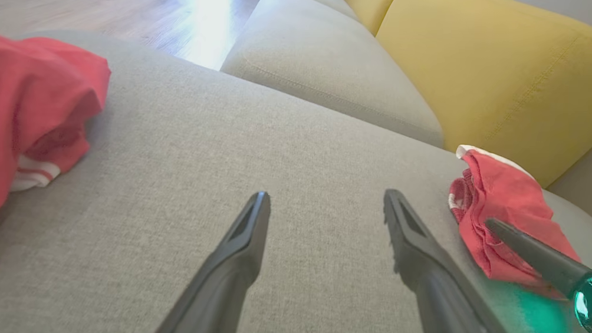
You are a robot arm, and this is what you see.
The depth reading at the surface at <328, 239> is 0.232 m.
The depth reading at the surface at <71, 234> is 0.178 m.
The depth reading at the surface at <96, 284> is 0.163 m.
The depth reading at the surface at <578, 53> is 0.519 m.
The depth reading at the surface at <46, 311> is 0.148 m.
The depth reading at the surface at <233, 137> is 0.295 m.
